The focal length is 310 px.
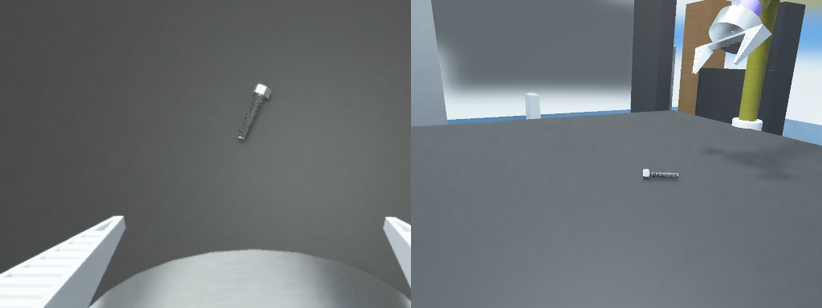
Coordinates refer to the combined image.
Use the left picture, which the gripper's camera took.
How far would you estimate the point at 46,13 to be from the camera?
451mm

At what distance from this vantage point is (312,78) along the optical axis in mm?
315

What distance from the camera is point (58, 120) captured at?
407 millimetres

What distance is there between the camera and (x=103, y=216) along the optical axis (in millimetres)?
360

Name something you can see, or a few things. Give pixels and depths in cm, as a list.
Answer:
- bolt [254, 108]: 31.6 cm

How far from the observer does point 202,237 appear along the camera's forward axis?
318 mm

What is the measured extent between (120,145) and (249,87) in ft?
0.518

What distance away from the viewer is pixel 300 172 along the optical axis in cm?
29.9

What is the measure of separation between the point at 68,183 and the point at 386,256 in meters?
0.341

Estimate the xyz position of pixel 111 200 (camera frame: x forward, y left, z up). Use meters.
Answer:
(0.361, 0.098, -0.051)

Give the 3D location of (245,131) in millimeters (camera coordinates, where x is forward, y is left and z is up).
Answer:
(315, -42, 22)

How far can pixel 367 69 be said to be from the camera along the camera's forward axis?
0.978ft

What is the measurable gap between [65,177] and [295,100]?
27.0 centimetres

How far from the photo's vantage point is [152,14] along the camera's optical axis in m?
0.397
